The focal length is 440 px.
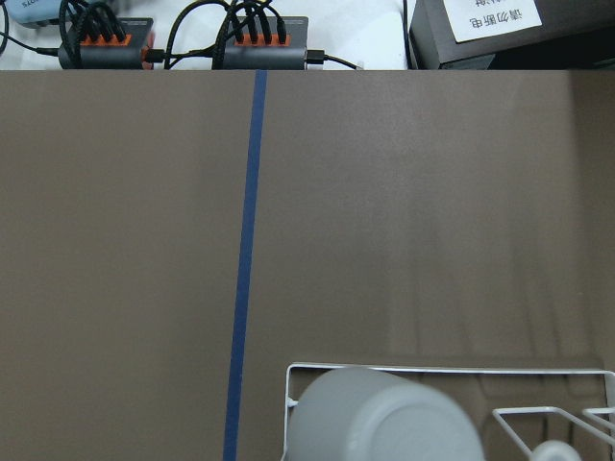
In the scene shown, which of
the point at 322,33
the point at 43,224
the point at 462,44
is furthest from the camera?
the point at 322,33

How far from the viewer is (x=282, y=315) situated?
1.112ft

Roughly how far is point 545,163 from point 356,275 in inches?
6.70

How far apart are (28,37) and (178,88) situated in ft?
0.883

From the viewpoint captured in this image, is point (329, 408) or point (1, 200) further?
point (1, 200)

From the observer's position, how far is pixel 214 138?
36.9 cm

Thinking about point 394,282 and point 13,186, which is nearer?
point 394,282

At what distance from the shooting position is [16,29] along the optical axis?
512 millimetres

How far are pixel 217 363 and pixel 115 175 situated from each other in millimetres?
176

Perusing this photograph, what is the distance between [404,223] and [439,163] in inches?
2.20

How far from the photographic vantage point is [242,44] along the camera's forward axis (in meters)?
0.460

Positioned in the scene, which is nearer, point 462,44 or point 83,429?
point 83,429

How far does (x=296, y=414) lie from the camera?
213mm

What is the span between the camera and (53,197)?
1.214 feet

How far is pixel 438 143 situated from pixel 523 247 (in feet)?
0.336

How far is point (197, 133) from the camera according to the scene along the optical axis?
371 millimetres

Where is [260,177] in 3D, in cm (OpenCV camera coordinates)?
(-3.9, -4.2, 36.0)

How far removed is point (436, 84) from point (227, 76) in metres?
0.175

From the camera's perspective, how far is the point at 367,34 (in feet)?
1.594

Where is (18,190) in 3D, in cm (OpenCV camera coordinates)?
(-24.4, -3.3, 37.4)

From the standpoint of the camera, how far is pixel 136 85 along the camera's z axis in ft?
1.253

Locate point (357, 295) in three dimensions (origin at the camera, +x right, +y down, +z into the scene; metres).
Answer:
(0.037, 0.050, 0.338)

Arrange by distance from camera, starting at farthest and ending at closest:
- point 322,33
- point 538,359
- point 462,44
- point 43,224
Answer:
point 322,33 → point 462,44 → point 43,224 → point 538,359
